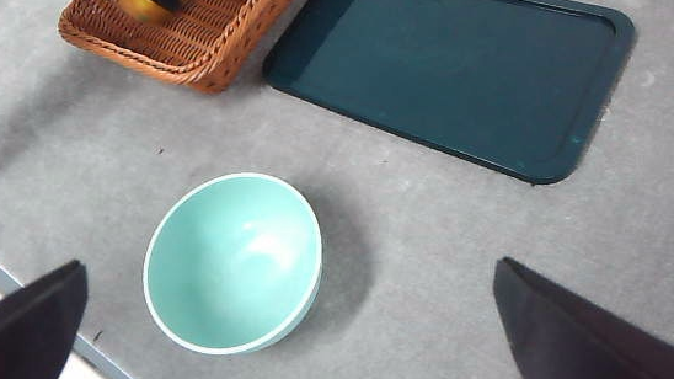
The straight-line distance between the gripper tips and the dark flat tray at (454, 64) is 362 millimeters.
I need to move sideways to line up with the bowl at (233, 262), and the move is 43 millimeters to the left.
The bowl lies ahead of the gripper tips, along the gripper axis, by 247 millimeters.
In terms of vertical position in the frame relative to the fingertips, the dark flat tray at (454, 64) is further up.
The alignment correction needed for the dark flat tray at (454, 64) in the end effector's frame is 132 millimeters to the right and 30 millimeters down.
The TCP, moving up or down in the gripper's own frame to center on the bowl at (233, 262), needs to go 159 millimeters down.
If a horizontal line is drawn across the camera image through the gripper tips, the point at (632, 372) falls below it.
